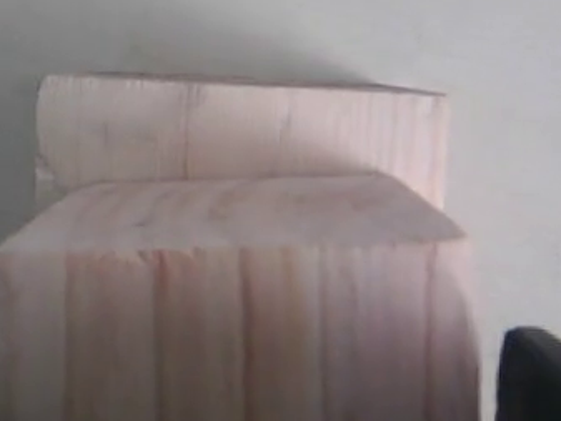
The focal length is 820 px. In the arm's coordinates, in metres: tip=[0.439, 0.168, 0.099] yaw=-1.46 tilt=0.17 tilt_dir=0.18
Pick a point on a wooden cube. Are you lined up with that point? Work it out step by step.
Wooden cube: pixel (235, 363)
Where the gripper would land: (265, 400)
Error right in the picture ≈ -0.004 m
Error up in the picture ≈ 0.016 m
Picture right, in the arm's axes = (cos(yaw), sin(yaw)) = (cos(-1.46), sin(-1.46)) = (0.111, -0.994)
Picture up, in the arm's axes = (-sin(yaw), cos(yaw)) = (0.994, 0.111)
Move = error right × picture right + error up × picture up = -0.004 × (0.111, -0.994) + 0.016 × (0.994, 0.111) = (0.015, 0.006) m
Goal = tip + move = (0.439, 0.168) + (0.015, 0.006) = (0.454, 0.174) m
Distance to move = √(0.015² + 0.006²) = 0.016 m
Lined up (within 0.02 m)? 0.016 < 0.02, so yes
